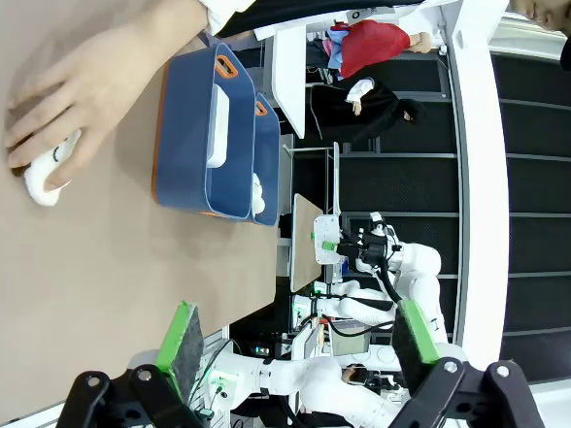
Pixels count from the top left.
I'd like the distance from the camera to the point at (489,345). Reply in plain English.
The point at (489,345) appears at a camera distance of 347.9 centimetres.
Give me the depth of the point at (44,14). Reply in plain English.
From the lens, the point at (44,14) is about 26.8 centimetres away.
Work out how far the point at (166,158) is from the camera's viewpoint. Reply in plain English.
The point at (166,158) sits 50.0 centimetres from the camera.
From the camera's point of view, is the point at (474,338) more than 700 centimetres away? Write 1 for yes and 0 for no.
0
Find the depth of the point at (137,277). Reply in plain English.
Looking through the camera, the point at (137,277) is about 46.2 centimetres away.
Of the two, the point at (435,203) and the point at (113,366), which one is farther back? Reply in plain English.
Of the point at (435,203) and the point at (113,366), the more remote from the camera is the point at (435,203).
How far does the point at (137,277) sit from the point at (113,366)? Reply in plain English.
The actual distance between the point at (113,366) and the point at (137,277) is close to 13.1 centimetres.
